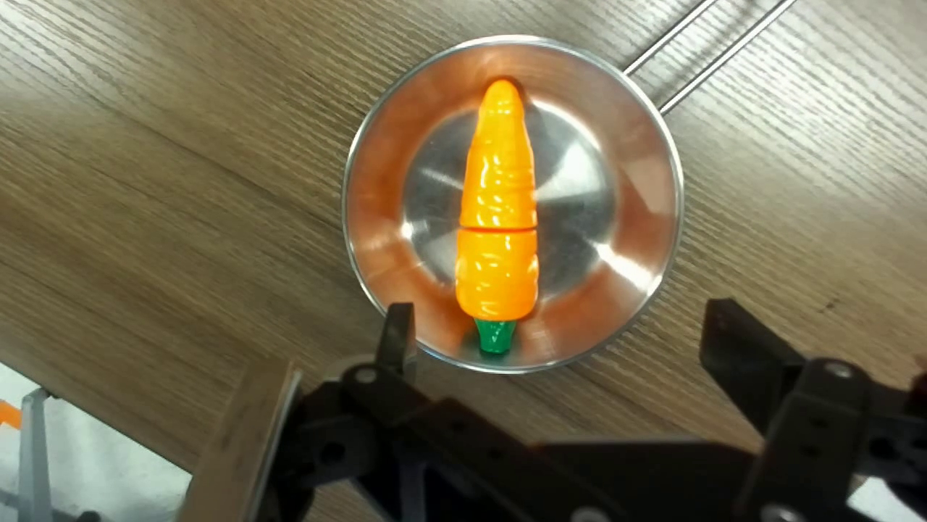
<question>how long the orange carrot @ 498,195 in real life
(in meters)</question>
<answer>About 0.110 m</answer>
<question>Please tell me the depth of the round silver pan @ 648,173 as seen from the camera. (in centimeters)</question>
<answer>About 21.3 cm</answer>
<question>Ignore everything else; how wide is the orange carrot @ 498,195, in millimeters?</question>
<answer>About 30 mm</answer>
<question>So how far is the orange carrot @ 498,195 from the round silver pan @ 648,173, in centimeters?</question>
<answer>About 6.3 cm</answer>
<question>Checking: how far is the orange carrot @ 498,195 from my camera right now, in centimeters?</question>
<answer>About 19.9 cm</answer>
